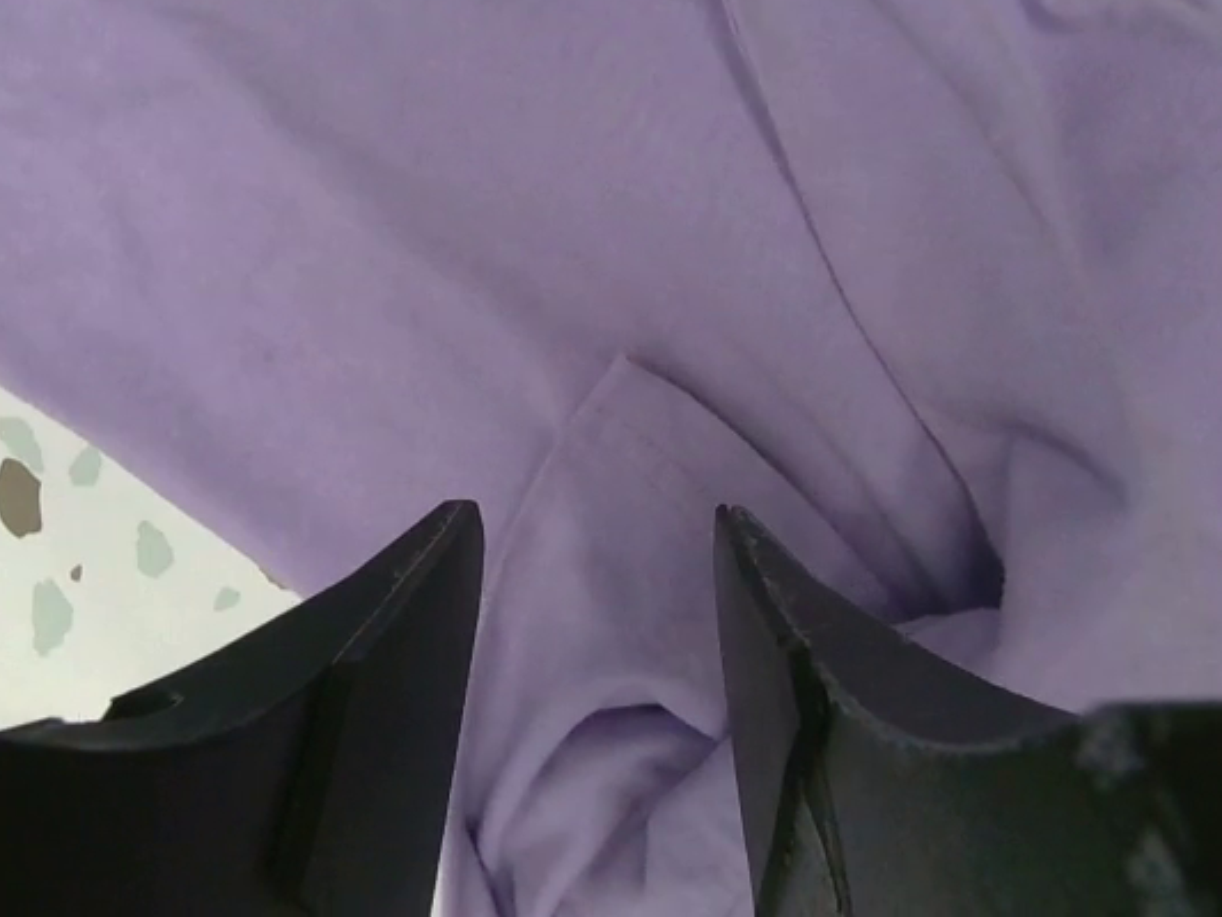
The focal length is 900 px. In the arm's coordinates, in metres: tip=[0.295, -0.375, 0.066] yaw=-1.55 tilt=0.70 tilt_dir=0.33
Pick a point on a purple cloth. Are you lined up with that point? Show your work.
Purple cloth: pixel (608, 177)
Where the gripper would land, going straight down: (662, 445)
Gap right in the image: about -0.013 m
Gap up in the image: about 0.057 m
Image right, in the arm's axes = (cos(yaw), sin(yaw)) = (cos(-1.55), sin(-1.55)) = (0.021, -1.000)
Image up, in the arm's axes = (-sin(yaw), cos(yaw)) = (1.000, 0.021)
Move = gap right * image right + gap up * image up = -0.013 * (0.021, -1.000) + 0.057 * (1.000, 0.021) = (0.057, 0.014) m
Target = tip + move = (0.295, -0.375) + (0.057, 0.014) = (0.352, -0.361) m
Length of the move = sqrt(0.057^2 + 0.014^2) = 0.059 m
Lined up (within 0.02 m)? 0.059 >= 0.02, so no
